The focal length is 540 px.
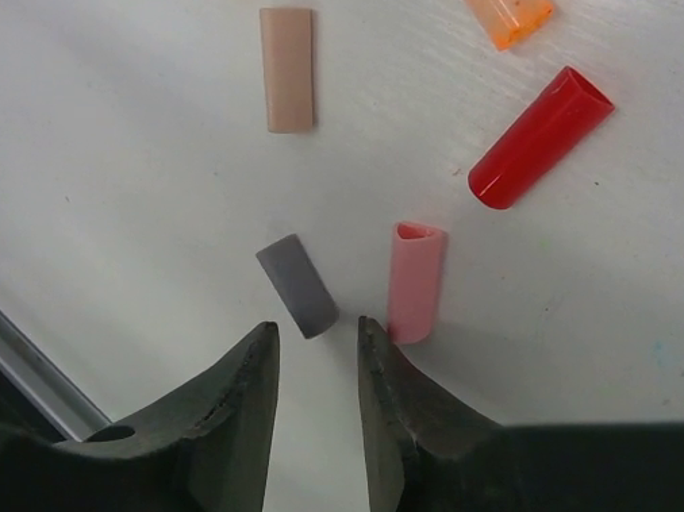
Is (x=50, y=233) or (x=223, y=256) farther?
(x=50, y=233)

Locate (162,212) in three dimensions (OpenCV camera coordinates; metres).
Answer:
(-0.065, -0.016, 0.194)

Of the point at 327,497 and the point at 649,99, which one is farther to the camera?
the point at 327,497

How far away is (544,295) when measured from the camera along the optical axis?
0.417 ft

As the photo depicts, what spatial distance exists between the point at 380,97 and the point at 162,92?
0.080 metres

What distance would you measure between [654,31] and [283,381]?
5.86 inches

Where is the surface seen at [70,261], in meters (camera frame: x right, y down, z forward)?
(-0.124, 0.002, 0.242)

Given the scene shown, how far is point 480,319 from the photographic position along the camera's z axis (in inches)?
5.46

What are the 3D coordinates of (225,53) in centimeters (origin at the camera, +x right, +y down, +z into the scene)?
(-3.4, -5.8, 15.3)

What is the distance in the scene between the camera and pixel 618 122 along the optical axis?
0.106 metres

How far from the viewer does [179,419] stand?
0.261ft

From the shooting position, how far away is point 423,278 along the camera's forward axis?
0.140m

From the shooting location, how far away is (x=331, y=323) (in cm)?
16.5

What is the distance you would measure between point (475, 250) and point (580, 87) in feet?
0.147

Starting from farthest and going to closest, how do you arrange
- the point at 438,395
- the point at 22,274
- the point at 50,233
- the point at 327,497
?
the point at 22,274 → the point at 50,233 → the point at 327,497 → the point at 438,395

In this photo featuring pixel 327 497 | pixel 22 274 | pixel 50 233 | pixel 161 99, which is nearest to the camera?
pixel 161 99

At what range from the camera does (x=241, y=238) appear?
176 mm

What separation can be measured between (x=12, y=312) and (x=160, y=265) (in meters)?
0.151

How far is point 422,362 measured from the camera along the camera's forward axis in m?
0.154

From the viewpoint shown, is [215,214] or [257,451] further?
[215,214]

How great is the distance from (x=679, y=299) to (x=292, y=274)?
100 millimetres

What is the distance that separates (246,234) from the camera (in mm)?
174

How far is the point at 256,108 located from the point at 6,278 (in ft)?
0.708
